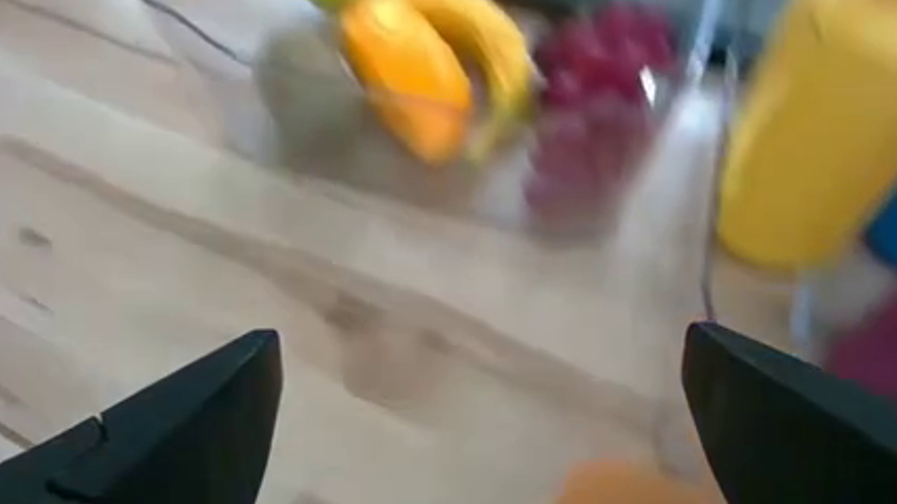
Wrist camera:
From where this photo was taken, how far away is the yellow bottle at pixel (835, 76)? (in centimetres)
around 23.3 cm
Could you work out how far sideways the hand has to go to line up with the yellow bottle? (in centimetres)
right: 12.8 cm
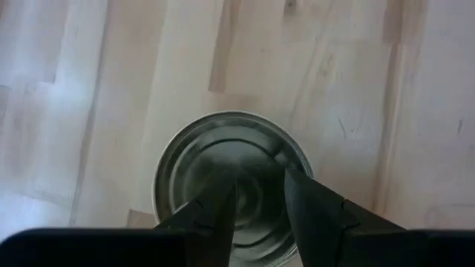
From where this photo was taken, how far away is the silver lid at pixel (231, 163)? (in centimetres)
around 12.8 cm
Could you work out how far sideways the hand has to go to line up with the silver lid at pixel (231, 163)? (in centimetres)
left: 1.5 cm
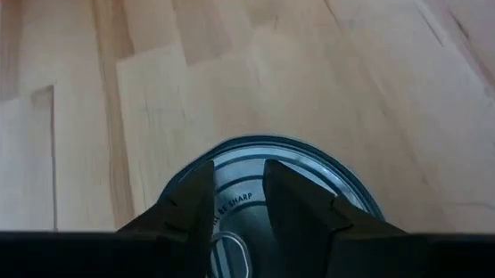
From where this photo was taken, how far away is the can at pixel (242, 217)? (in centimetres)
around 11.7 cm
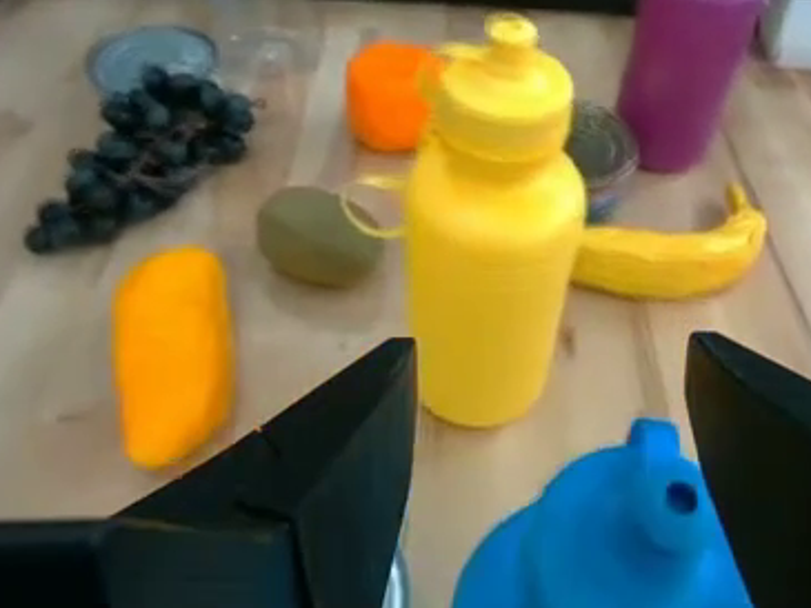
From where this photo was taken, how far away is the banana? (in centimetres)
around 40.3 cm
